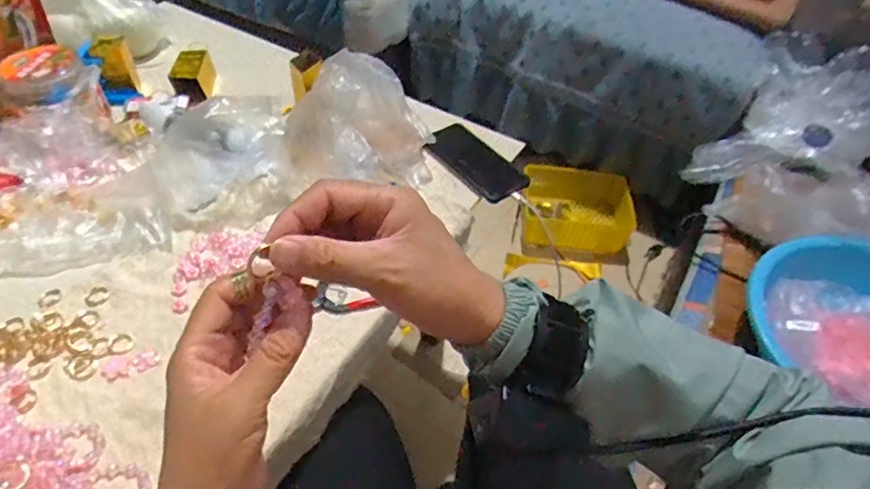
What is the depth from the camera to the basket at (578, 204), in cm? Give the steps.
Opposite edges: (521, 213), (636, 214)
Actual span parallel to the image plane ≈ 29.1 cm
Span in pixels = √((636 - 521)² + (214 - 213)²) = 115 px
Focal length ≈ 520 px
Distance from the camera = focal length × actual span / span in pixels = 520 × 29.1 / 115 = 131.6 cm
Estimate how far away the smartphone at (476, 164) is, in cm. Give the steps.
Opposite edges: (433, 132), (512, 194)
Actual span parallel to the image plane ≈ 14.2 cm
Span in pixels = √((512 - 433)² + (194 - 132)²) = 100 px
Distance from the camera = focal length × actual span / span in pixels = 520 × 14.2 / 100 = 73.8 cm
